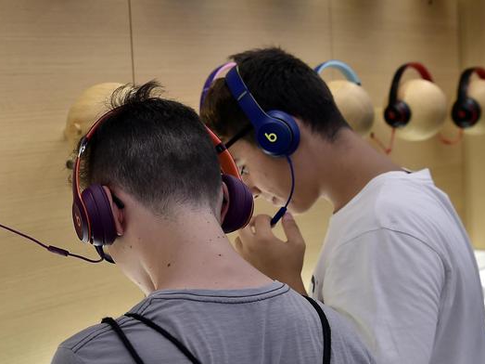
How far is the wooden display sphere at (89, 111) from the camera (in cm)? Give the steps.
Edges: (118, 82), (65, 142)
Actual size across the view ≈ 13.0 cm
Apparent size = √((118 − 65)² + (142 − 82)²) = 80 px
Focal length ≈ 720 px
Depth = focal length × actual size ÷ apparent size = 720 × 13.0 ÷ 80 = 117.0 cm
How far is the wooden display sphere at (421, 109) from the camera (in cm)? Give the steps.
Edges: (420, 78), (420, 141)
Actual size across the view ≈ 15.6 cm
Apparent size = 141 − 78 = 63 px
Depth = focal length × actual size ÷ apparent size = 720 × 15.6 ÷ 63 = 178.3 cm
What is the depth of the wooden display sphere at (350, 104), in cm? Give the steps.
Edges: (339, 79), (366, 135)
Actual size across the view ≈ 13.3 cm
Apparent size = √((366 − 339)² + (135 − 79)²) = 62 px
Depth = focal length × actual size ÷ apparent size = 720 × 13.3 ÷ 62 = 154.5 cm
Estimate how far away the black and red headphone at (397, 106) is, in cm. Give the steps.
Edges: (422, 63), (386, 123)
Actual size across the view ≈ 17.4 cm
Apparent size = √((422 − 386)² + (123 − 63)²) = 70 px
Depth = focal length × actual size ÷ apparent size = 720 × 17.4 ÷ 70 = 179.0 cm
